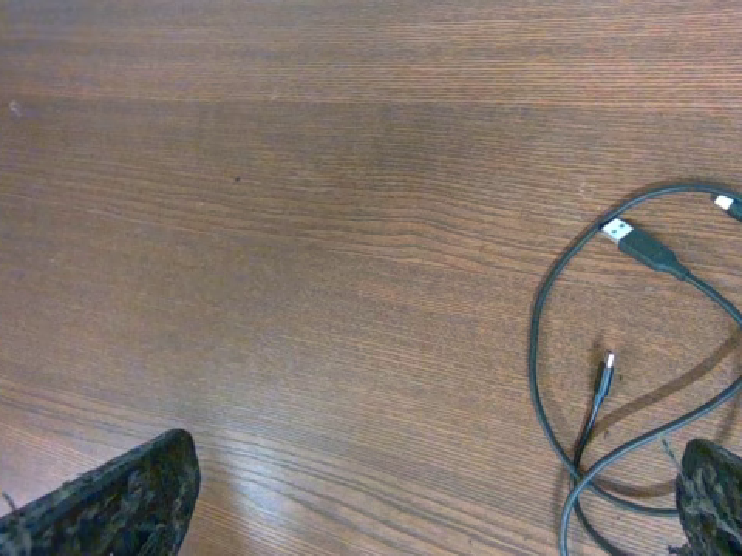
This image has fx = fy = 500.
Input: With a tolerance of 4.8 cm, is the gripper pointed at the black USB plug near x=640, y=246?
a: Yes b: No
Output: b
Input: Would a 30 cm advance of the TCP along its approach vector fall short of the black USB plug near x=640, y=246?
a: No b: Yes
Output: a
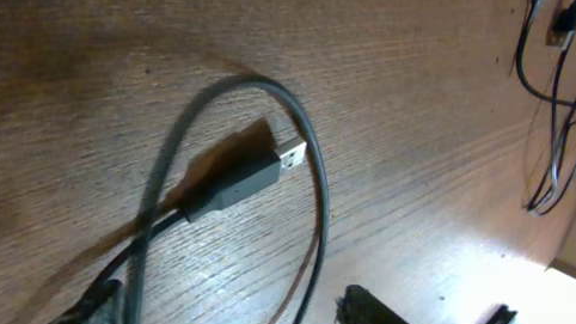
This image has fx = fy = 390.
Input: Would a 6 cm advance of the TCP along its approach vector fall short of the black USB plug near x=253, y=175?
a: No b: Yes
Output: a
